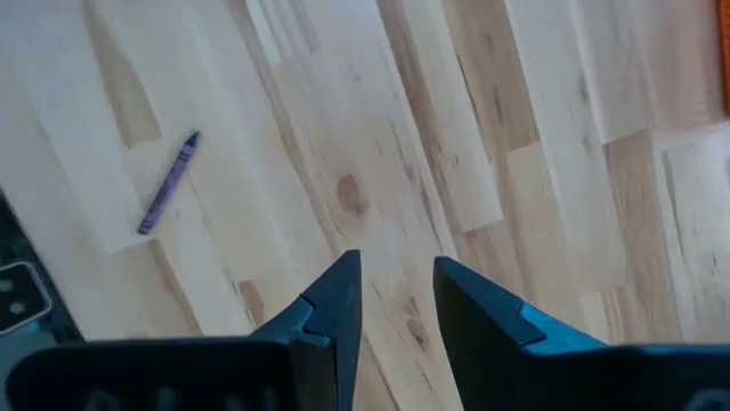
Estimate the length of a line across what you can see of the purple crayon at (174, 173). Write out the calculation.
Actual size ~ 9.2 cm
Opposite edges: (142, 233), (198, 132)
Size in pixels = sqrt((198 - 142)**2 + (233 - 132)**2) = 115 px
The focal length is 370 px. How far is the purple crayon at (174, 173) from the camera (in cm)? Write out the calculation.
Distance from the camera = focal length * actual size / size in pixels = 370 * 9.2 / 115 = 29.6 cm
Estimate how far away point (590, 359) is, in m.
0.04
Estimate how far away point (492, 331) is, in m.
0.07
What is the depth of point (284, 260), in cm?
29.7
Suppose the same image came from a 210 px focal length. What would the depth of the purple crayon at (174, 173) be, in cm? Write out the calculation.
Distance from the camera = focal length * actual size / size in pixels = 210 * 9.2 / 115 = 16.8 cm
